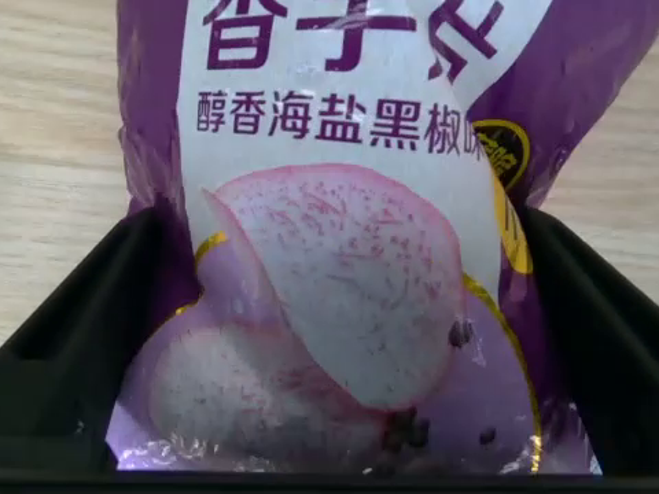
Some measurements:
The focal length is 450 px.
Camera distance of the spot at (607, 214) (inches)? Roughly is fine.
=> Roughly 7 inches.
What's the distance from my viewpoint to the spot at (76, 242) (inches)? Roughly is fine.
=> Roughly 6 inches.
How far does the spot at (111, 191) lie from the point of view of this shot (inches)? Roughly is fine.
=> Roughly 6 inches.
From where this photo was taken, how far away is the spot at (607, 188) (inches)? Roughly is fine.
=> Looks like 7 inches.
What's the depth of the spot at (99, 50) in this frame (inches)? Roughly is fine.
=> 6 inches.
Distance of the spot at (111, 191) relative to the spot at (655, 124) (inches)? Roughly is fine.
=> The distance is about 8 inches.
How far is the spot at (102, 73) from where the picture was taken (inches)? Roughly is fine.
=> 6 inches, roughly.
